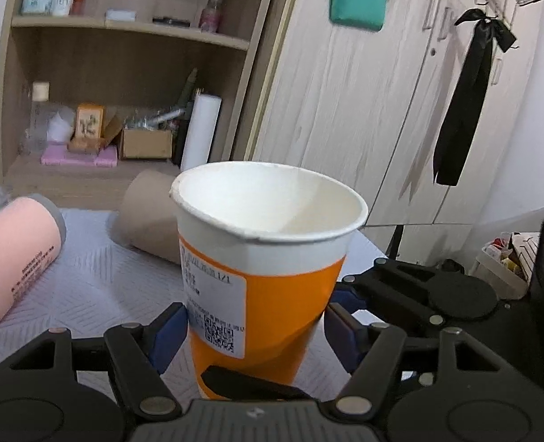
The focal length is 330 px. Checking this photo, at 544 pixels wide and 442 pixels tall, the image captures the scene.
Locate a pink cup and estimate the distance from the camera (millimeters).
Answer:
(3,264), 168 millimeters

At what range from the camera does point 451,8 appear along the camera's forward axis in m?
0.643

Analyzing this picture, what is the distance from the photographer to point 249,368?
0.130 m

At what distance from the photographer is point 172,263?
30.6 cm

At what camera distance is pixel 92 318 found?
21.5 centimetres

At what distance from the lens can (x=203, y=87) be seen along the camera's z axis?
0.788 meters

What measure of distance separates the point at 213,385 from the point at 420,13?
838 millimetres

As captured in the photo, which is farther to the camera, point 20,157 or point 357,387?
point 20,157

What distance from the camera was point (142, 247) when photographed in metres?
0.289

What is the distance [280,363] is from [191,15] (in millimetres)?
870

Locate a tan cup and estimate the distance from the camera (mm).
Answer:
(146, 219), 273 mm

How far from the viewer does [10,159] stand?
52.4 cm

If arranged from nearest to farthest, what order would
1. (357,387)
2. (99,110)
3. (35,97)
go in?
(357,387) < (35,97) < (99,110)

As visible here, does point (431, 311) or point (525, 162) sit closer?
point (431, 311)

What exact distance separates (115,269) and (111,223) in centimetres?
8.1

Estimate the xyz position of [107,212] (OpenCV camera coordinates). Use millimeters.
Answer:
(-182, -10, 340)

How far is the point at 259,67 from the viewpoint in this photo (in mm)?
601

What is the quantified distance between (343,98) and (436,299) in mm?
589

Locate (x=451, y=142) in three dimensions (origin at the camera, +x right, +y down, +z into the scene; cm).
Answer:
(45.2, -19.8, 73.9)
